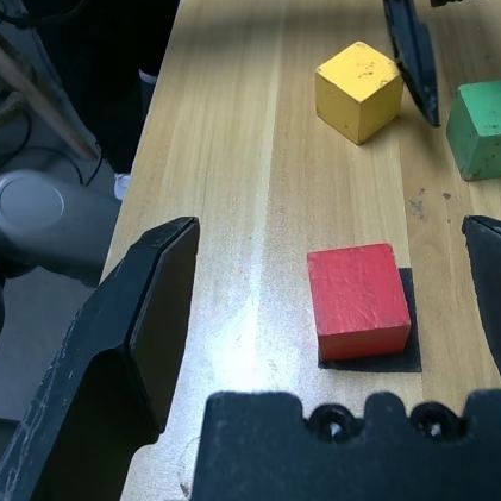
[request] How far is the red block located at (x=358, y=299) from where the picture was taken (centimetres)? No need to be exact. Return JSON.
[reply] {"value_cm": 19}
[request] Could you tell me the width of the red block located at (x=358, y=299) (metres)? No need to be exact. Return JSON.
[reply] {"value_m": 0.04}
